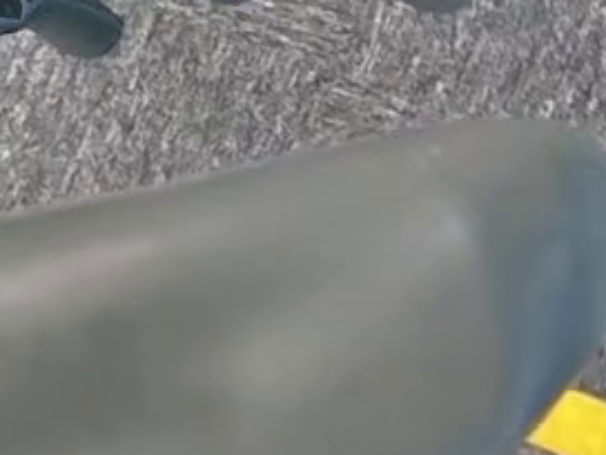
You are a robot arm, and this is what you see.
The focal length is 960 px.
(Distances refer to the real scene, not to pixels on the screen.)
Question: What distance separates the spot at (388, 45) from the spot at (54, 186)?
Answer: Estimated: 27.0cm.

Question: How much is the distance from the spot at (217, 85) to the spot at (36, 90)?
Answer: roughly 14.0cm

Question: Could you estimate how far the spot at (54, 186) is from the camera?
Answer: I'd estimate 71.8cm.

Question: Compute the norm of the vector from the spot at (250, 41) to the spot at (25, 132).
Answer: Looks like 18.5cm.

